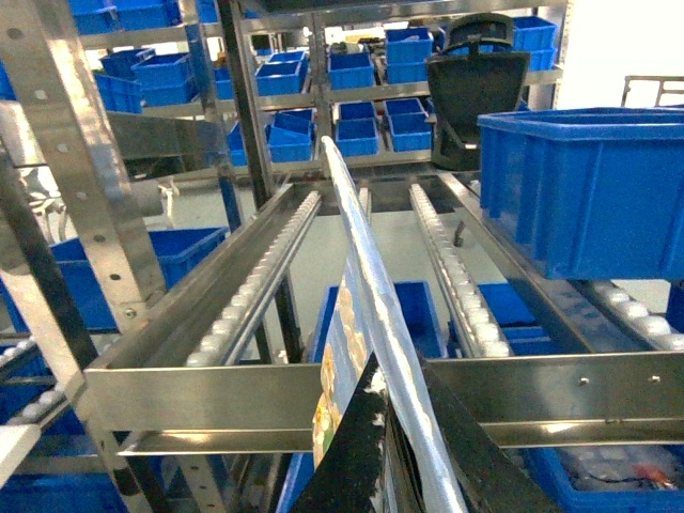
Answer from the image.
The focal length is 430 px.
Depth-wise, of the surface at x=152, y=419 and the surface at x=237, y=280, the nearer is the surface at x=152, y=419.
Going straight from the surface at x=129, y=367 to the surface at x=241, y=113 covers 74.0 centimetres.
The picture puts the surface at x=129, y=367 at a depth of 44.1 centimetres.
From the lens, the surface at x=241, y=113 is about 101.5 centimetres away.
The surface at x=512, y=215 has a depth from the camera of 64.8 centimetres.
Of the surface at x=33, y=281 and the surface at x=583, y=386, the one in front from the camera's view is the surface at x=583, y=386.
